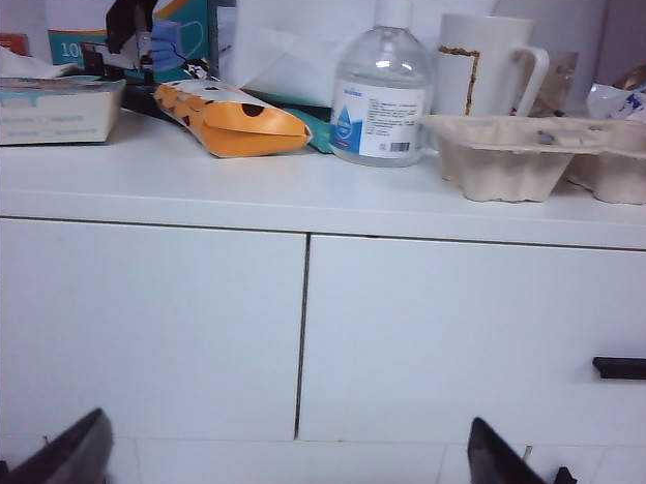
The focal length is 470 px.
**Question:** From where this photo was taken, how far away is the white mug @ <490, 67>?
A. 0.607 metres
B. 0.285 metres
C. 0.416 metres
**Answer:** C. 0.416 metres

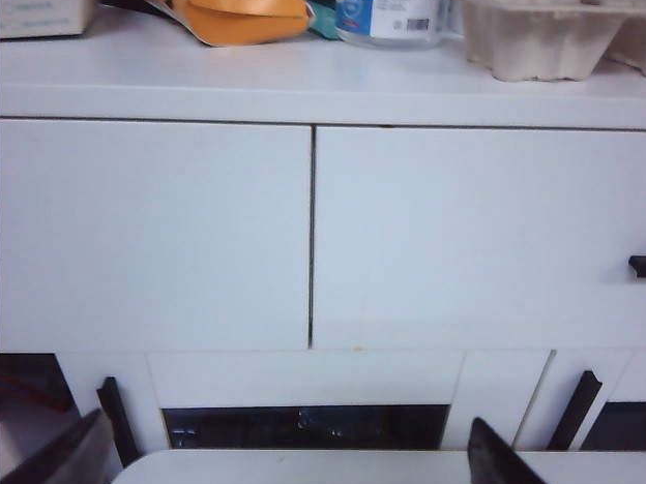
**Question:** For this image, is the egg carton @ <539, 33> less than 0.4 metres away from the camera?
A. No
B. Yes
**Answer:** B. Yes

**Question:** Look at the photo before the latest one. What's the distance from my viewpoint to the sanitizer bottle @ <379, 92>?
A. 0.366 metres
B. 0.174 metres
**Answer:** A. 0.366 metres

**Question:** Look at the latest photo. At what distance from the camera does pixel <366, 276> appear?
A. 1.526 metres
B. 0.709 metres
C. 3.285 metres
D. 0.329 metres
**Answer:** D. 0.329 metres

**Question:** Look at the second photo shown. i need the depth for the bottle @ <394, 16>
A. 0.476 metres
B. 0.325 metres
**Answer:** B. 0.325 metres

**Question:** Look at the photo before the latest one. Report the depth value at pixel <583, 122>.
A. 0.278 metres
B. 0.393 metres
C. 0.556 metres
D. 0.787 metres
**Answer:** B. 0.393 metres

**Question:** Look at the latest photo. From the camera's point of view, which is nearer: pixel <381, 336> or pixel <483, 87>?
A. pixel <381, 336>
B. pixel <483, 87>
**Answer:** B. pixel <483, 87>

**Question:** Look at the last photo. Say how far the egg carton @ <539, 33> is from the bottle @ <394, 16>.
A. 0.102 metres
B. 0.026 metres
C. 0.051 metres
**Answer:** A. 0.102 metres

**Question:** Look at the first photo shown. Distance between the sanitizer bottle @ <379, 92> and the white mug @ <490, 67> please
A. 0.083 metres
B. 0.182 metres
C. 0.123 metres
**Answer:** C. 0.123 metres

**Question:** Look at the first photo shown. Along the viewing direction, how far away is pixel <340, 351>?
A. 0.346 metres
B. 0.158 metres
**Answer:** A. 0.346 metres

